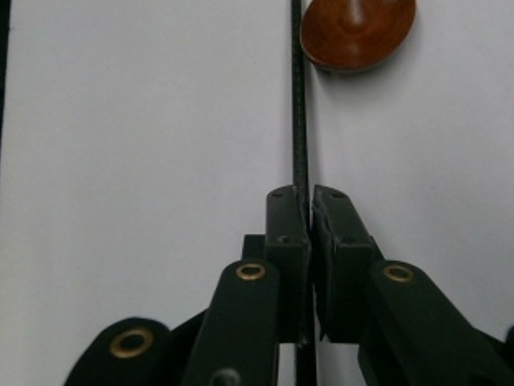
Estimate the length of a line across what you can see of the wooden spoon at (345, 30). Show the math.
True size ≈ 4.2 cm
Edge pixels: (302, 30), (409, 30)
Apparent size = 409 − 302 = 107 px
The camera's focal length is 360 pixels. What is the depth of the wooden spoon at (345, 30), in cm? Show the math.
Depth = focal length × true size ÷ apparent size = 360 × 4.2 ÷ 107 = 14.1 cm
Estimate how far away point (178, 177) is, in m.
0.133
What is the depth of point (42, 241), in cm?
12.8
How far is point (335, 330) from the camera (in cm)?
7.6
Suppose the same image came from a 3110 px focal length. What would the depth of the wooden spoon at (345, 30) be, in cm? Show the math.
Depth = focal length × true size ÷ apparent size = 3110 × 4.2 ÷ 107 = 122.1 cm
